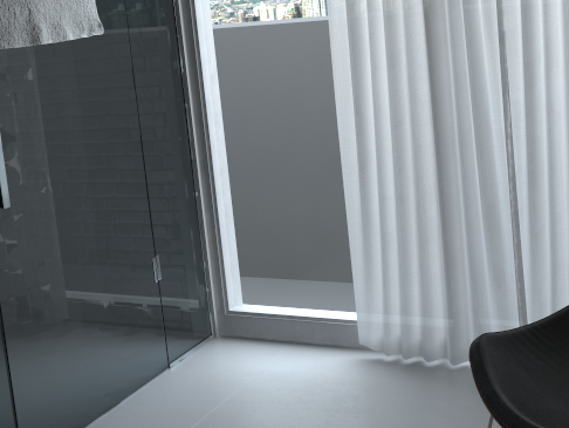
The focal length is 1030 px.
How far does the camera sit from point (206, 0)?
13.0 feet

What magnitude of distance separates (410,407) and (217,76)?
1467 mm

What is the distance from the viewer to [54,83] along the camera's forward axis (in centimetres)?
332

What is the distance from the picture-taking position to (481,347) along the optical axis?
8.87 ft

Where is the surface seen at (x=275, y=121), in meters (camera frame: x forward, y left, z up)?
(3.98, 0.03, 0.36)

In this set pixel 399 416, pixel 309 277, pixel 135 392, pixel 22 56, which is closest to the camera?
pixel 22 56

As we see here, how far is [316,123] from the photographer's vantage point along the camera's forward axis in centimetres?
391

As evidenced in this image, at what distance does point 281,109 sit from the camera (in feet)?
13.0

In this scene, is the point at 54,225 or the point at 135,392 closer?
the point at 54,225

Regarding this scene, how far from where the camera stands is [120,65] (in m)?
3.64

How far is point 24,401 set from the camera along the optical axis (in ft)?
10.6

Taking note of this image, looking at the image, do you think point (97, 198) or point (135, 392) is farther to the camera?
point (135, 392)

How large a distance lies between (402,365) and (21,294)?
1.41m

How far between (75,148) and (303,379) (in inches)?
45.8

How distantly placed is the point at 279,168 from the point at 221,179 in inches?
10.6

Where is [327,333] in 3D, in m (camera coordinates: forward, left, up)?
(4.05, -0.16, -0.46)

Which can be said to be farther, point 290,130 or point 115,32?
point 290,130

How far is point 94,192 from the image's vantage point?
11.6ft

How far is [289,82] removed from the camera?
3.91 meters

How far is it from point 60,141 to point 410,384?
1453 millimetres

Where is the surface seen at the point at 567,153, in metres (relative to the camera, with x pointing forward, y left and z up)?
(3.40, -0.92, 0.20)

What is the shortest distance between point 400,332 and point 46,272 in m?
1.33

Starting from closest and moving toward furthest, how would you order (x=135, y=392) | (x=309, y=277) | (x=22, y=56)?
(x=22, y=56), (x=135, y=392), (x=309, y=277)
